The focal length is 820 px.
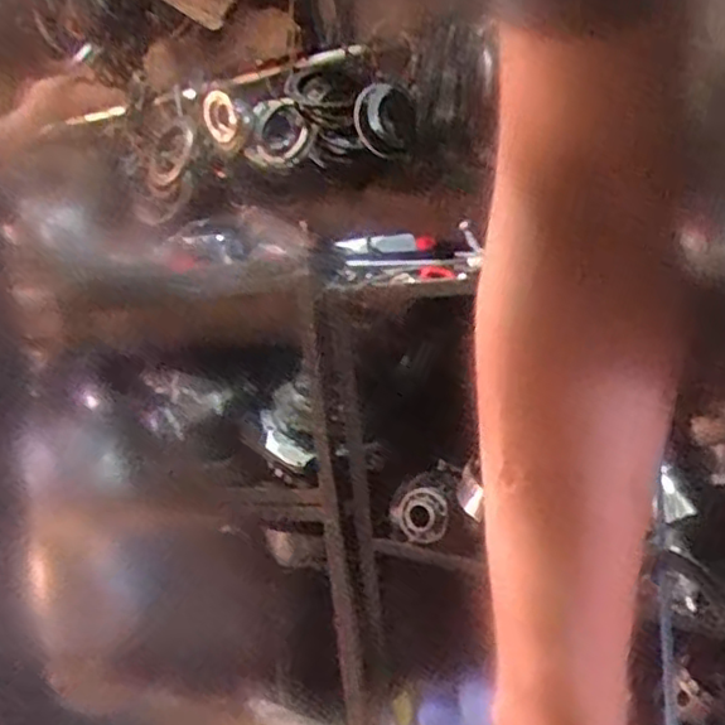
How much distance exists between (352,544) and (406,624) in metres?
0.200

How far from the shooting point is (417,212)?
1880mm

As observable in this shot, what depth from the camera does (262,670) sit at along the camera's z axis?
1.759 metres

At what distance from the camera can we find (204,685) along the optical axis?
168.1 centimetres

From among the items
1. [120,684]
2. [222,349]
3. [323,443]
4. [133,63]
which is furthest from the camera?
[133,63]

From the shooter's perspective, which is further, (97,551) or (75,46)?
(75,46)

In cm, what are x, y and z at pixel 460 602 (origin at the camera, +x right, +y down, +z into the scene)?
(18.5, 45.2, 154.0)

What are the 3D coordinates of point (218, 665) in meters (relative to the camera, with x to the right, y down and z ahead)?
(-0.301, 0.634, 1.709)

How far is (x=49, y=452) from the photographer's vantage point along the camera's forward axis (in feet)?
5.521

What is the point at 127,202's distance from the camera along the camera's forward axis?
2369 millimetres

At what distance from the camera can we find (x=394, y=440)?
1.498 m

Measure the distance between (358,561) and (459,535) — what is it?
18.0 centimetres

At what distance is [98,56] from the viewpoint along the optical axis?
7.420ft

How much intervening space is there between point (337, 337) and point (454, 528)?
0.398 meters

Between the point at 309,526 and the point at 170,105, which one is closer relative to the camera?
the point at 309,526

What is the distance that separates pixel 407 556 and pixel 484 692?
282 mm

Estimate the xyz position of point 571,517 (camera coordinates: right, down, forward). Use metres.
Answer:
(0.089, 0.066, 0.346)

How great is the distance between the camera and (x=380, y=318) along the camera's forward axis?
1549 millimetres

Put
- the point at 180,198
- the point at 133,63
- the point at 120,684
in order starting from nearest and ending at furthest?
the point at 120,684
the point at 180,198
the point at 133,63

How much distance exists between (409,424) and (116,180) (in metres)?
1.261

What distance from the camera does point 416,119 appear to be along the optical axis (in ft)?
6.099

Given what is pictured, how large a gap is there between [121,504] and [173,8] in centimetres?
145.9

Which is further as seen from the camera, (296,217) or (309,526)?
(296,217)
